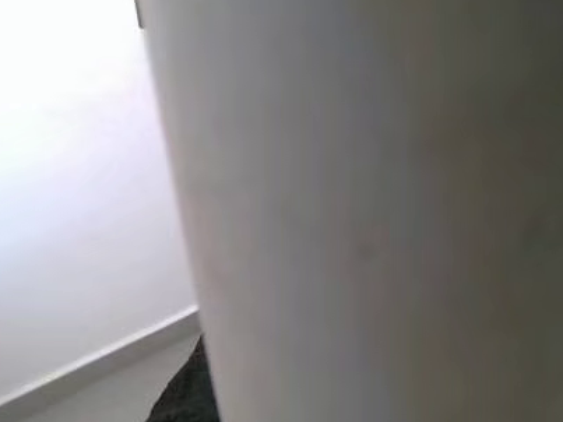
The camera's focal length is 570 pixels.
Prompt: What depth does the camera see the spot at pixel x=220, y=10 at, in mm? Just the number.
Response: 51

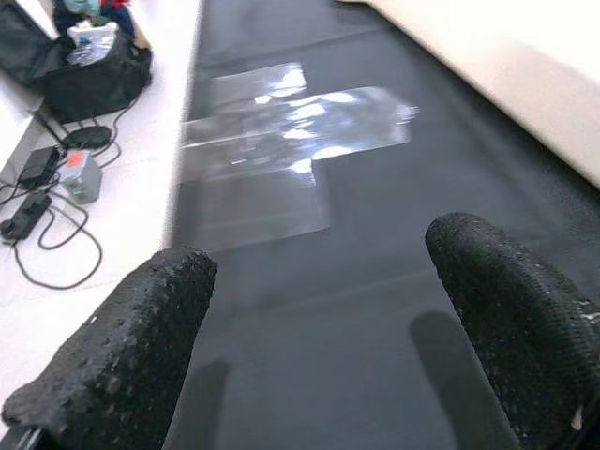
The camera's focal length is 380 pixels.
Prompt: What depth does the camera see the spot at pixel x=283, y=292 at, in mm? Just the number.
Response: 157

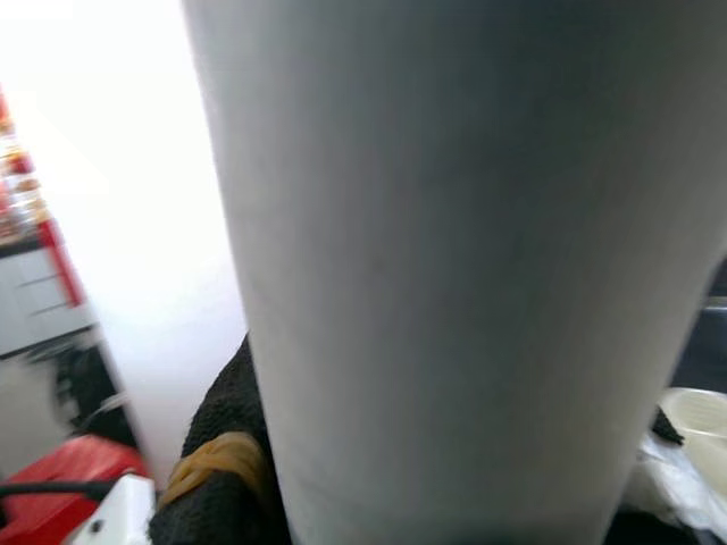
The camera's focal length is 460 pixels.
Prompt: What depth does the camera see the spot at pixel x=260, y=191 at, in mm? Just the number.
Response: 58

